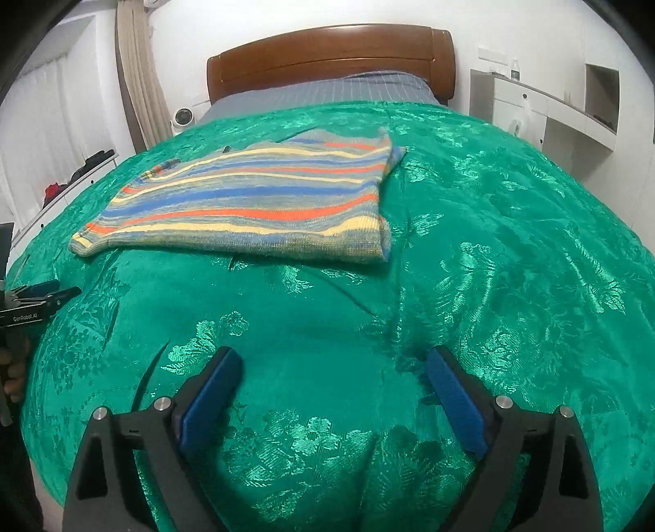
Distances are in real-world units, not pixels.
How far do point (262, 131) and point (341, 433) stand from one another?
0.564 m

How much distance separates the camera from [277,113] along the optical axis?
750 mm

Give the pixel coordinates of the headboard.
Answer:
[328,57]

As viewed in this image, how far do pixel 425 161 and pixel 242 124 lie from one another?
0.677 metres

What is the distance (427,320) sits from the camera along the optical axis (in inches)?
3.95

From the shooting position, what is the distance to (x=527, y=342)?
8.4cm

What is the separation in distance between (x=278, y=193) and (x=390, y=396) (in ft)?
0.509

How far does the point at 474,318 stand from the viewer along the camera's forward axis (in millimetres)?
98

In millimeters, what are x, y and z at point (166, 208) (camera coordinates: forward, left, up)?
(188, 150, 65)

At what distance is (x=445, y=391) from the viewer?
0.074m

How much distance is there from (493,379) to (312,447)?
7.1cm

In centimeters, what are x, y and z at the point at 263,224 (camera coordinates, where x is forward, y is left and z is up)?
(14.5, 4.0, 3.2)

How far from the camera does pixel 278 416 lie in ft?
0.253

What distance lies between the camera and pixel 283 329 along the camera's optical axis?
103mm

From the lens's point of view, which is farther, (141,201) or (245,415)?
(141,201)

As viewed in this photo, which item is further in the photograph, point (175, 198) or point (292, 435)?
point (175, 198)

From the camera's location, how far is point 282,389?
0.277 ft

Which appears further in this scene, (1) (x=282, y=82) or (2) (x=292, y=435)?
(1) (x=282, y=82)
